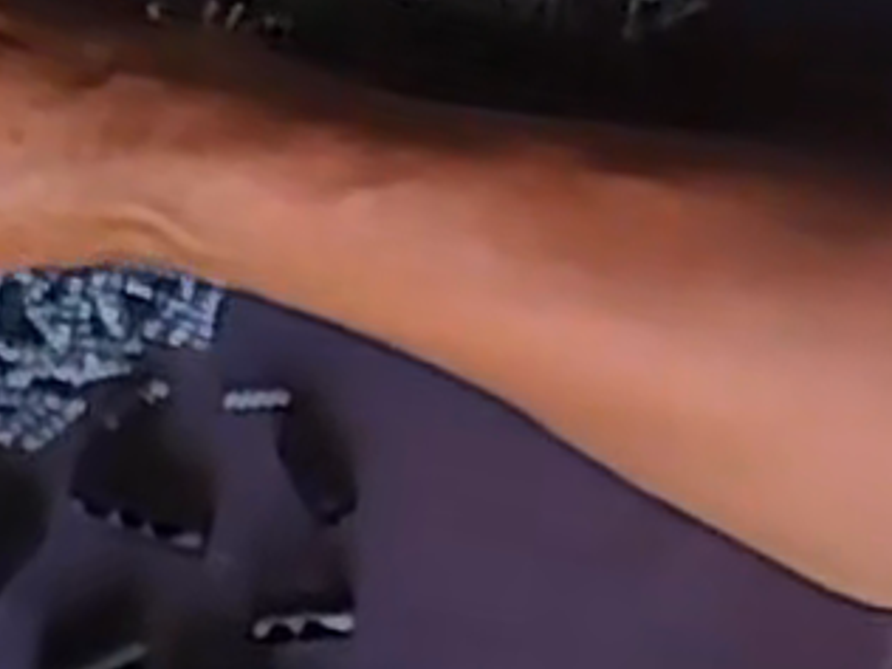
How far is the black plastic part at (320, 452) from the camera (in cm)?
40.4
